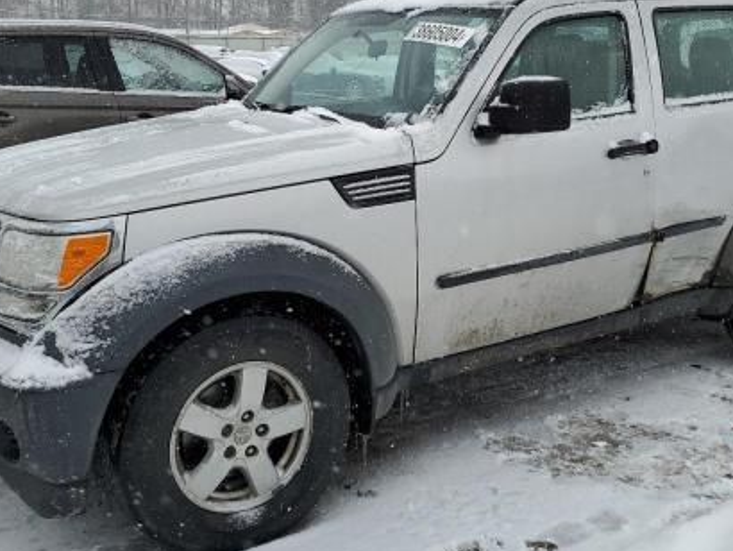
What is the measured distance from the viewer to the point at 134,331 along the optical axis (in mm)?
2553

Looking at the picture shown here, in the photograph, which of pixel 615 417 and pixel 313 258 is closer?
pixel 313 258

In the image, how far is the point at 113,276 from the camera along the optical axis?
102 inches

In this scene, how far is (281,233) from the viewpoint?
282cm

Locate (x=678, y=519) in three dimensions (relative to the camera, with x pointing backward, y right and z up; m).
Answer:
(-2.96, 1.04, -0.82)

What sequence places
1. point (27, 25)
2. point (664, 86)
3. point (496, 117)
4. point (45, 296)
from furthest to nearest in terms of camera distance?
point (27, 25)
point (664, 86)
point (496, 117)
point (45, 296)

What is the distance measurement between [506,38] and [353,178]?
0.88 meters

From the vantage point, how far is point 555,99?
9.98 ft

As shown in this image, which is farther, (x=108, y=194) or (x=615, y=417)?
(x=615, y=417)

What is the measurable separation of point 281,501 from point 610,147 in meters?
1.83

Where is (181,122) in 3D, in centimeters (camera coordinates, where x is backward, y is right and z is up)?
(-364, -75, 62)

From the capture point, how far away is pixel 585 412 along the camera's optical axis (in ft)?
12.7

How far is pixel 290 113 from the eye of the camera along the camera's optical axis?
3632 mm

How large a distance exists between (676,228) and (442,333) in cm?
124

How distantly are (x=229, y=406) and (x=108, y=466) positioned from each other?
400 millimetres

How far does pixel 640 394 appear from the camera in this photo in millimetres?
4072

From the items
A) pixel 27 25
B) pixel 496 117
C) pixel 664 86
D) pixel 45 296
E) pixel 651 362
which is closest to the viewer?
pixel 45 296

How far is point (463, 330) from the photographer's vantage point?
3.29m

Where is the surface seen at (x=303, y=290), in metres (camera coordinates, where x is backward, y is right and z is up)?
(-2.78, -0.20, -0.05)

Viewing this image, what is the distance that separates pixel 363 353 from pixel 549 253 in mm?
893

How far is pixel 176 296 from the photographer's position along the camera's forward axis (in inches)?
101

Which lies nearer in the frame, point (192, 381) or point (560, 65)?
point (192, 381)

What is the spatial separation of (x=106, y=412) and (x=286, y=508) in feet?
2.22
